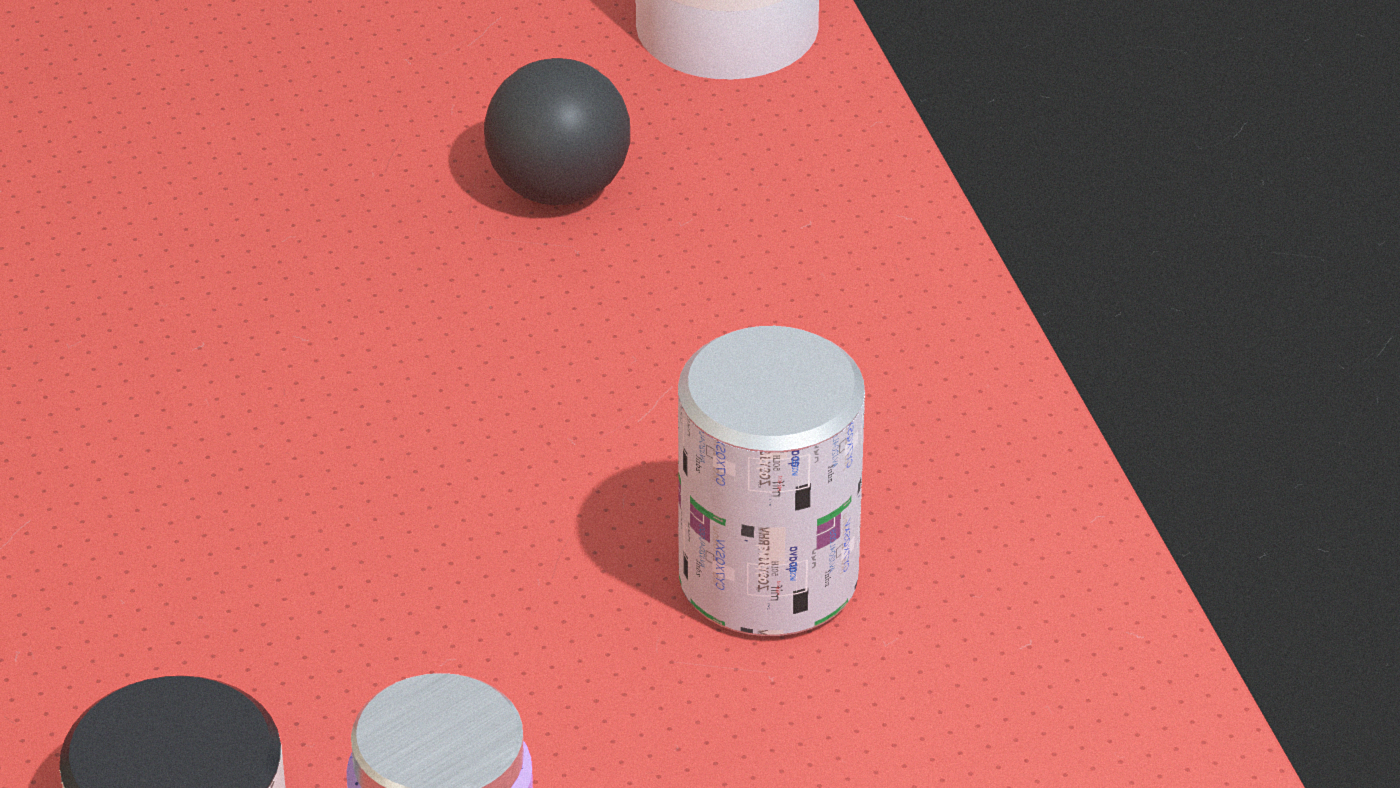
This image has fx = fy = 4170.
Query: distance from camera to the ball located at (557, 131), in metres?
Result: That's 1.86 m.
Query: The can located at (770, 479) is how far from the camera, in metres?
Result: It's about 1.63 m away.
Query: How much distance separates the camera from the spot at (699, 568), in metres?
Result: Estimated at 1.68 m.
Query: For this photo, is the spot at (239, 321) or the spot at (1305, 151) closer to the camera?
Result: the spot at (239, 321)
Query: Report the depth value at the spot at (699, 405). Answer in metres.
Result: Somewhere near 1.64 m.
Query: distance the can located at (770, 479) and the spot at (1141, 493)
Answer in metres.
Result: approx 1.54 m
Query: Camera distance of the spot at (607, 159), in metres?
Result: Depth: 1.87 m.
